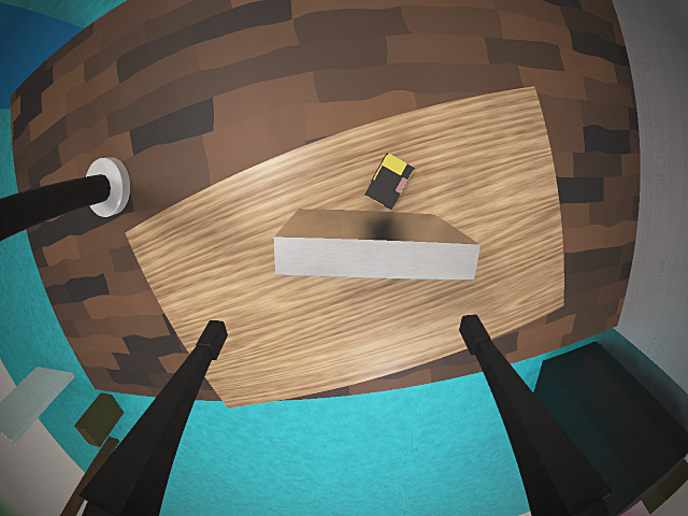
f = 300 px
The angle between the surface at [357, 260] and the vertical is 90°.
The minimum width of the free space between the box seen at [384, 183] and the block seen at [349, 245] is 5 millimeters.
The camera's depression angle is 71°.
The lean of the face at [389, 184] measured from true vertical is 90°.
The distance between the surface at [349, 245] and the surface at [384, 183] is 131 millimeters.
